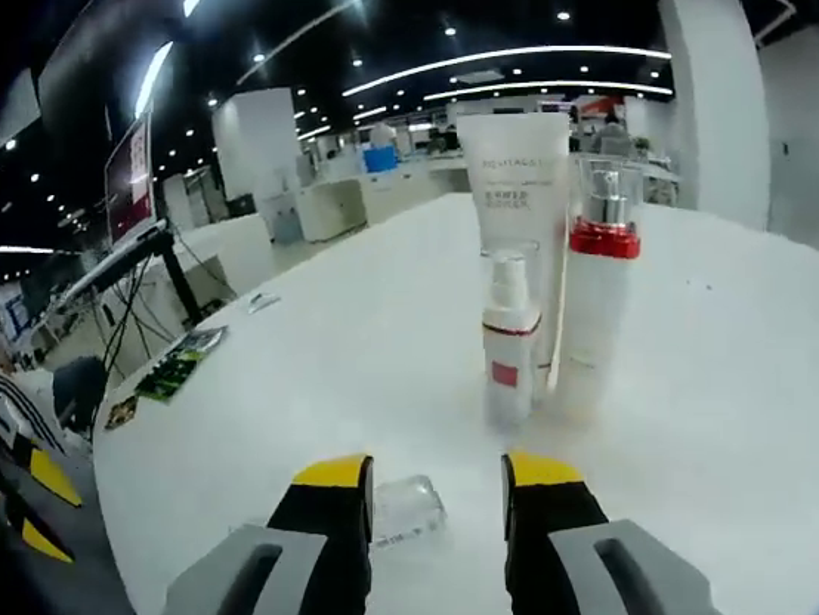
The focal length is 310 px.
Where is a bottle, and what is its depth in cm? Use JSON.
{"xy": [510, 317], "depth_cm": 15.5}
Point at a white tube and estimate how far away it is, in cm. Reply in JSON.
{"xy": [516, 154], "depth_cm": 14.1}
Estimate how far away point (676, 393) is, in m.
0.186
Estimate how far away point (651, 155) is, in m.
3.375
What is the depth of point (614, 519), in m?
0.125
